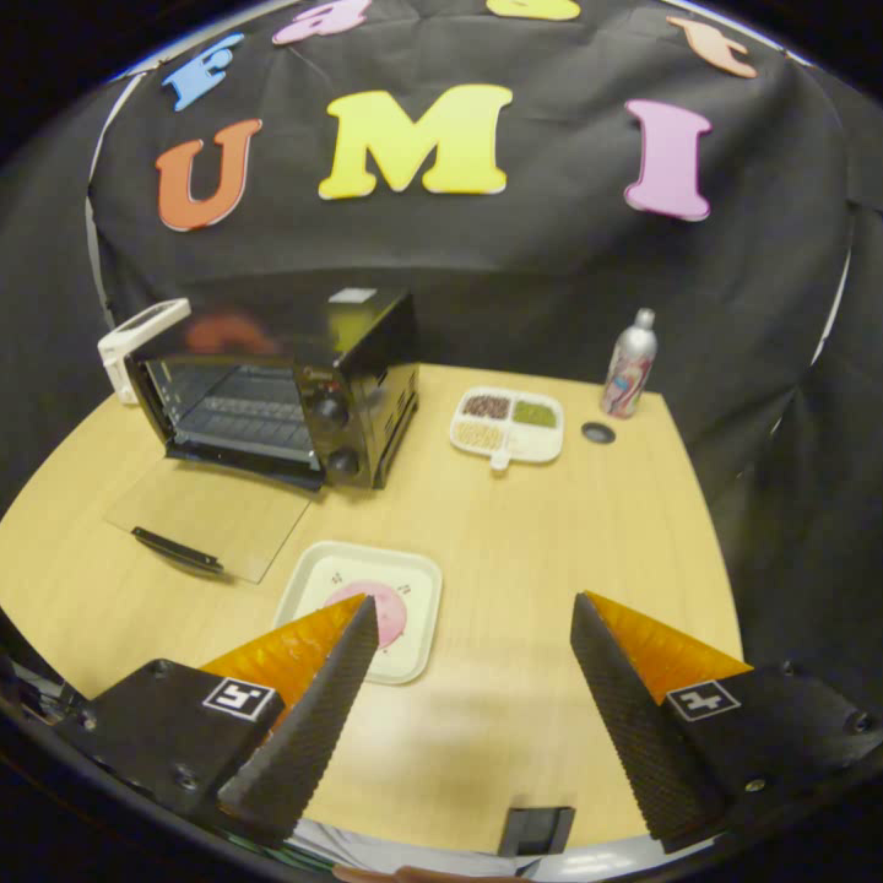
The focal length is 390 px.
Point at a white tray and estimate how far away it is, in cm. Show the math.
Position in the image: (532, 443)
Opposite edges: (451, 421), (562, 440)
Size in the image = sqrt((562 - 451)^2 + (440 - 421)^2) = 113 px
Real size: about 16.3 cm
Depth = focal length * real size / size in the image = 390 * 16.3 / 113 = 56.3 cm
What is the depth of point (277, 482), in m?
0.47
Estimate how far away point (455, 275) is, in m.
0.66
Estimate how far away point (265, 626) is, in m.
0.32
